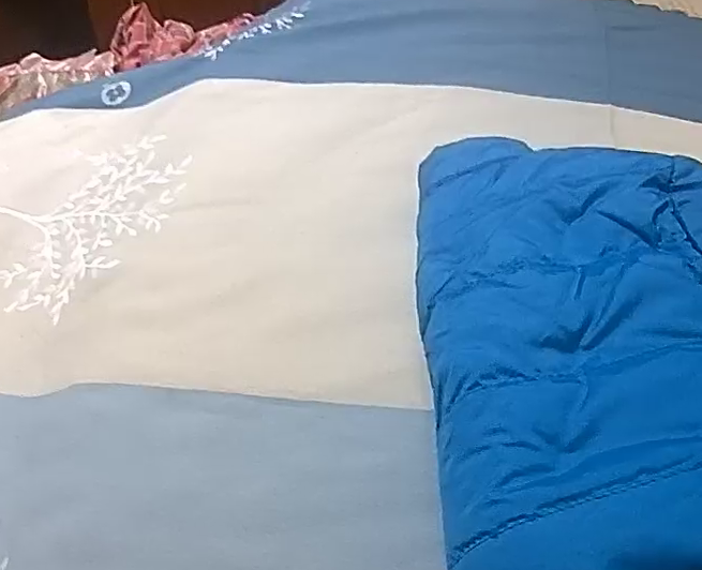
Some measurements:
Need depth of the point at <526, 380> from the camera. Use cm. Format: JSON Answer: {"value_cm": 26}
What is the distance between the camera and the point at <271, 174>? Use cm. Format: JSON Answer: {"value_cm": 49}
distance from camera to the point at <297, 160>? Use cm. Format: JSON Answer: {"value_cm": 50}
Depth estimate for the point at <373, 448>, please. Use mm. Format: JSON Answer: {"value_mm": 324}
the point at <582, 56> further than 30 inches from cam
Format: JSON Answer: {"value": false}
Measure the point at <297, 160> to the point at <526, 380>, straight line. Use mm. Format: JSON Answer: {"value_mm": 297}
